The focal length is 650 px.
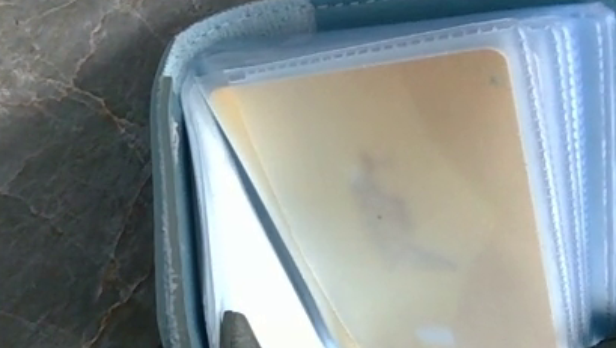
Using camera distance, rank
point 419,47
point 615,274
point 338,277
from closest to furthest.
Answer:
point 419,47
point 615,274
point 338,277

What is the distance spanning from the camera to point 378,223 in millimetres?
137

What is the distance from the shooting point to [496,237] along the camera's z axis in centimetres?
12.9

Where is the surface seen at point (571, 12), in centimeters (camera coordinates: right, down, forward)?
(3.7, -2.3, 10.2)

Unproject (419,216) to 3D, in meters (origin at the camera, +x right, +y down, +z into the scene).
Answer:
(0.021, 0.009, 0.132)

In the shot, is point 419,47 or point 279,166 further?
point 279,166

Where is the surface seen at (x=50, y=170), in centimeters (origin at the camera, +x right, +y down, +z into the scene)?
(-4.9, -0.1, 12.0)

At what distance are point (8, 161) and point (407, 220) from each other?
78mm

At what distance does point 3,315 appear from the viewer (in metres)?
0.118

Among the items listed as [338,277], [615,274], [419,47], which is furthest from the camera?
[338,277]

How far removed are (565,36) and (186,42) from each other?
0.064 metres

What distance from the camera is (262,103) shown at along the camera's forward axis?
12.5 cm

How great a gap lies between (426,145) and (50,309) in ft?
0.261

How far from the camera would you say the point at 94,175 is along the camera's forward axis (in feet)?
0.415

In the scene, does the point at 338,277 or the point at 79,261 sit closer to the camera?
the point at 79,261

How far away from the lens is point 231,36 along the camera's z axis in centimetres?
12.8

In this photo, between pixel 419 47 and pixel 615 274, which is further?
pixel 615 274

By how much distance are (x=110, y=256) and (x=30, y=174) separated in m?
0.025

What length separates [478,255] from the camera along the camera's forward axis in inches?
5.24

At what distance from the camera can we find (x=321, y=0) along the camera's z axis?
12.1cm

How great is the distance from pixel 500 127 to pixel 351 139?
0.026 metres

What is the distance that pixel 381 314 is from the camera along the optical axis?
156mm
